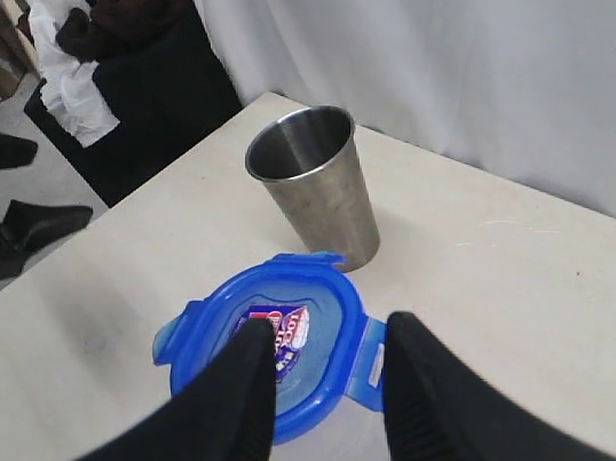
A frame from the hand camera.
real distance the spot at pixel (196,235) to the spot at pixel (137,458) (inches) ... 21.8
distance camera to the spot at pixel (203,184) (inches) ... 26.6
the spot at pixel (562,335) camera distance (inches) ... 15.2
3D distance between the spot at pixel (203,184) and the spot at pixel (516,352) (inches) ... 16.4
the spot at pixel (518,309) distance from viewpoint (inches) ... 16.2
